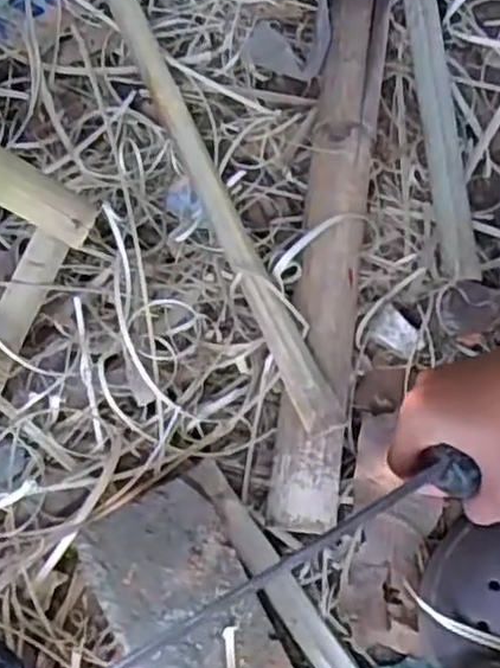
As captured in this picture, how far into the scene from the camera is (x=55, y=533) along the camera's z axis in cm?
50.5

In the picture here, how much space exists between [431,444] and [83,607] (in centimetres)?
24.3

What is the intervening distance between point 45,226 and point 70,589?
9.16 inches

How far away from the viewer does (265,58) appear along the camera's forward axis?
22.10 inches

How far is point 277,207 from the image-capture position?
0.585m

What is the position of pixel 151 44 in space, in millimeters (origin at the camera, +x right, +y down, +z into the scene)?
(-74, -217, 577)

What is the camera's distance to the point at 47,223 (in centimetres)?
45.6

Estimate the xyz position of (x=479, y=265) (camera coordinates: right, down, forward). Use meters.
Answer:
(0.166, -0.050, 0.589)

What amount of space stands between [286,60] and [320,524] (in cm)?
31.4

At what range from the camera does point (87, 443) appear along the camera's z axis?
0.528 m

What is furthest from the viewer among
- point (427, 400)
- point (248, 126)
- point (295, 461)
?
point (248, 126)

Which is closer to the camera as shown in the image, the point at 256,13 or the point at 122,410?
the point at 122,410

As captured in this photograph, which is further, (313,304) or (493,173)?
(493,173)

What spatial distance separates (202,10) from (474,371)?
14.27 inches

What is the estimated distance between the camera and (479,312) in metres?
0.561

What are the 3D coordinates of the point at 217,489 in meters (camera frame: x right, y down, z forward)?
(-0.022, 0.100, 0.520)

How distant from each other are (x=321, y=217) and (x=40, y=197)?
0.192m

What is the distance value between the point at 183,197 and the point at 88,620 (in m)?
0.285

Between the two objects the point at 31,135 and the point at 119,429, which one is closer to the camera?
the point at 119,429

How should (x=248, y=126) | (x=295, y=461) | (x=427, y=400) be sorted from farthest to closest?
(x=248, y=126) > (x=295, y=461) > (x=427, y=400)

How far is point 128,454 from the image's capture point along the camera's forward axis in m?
0.519

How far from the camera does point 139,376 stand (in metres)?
0.504

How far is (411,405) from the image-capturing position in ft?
1.374
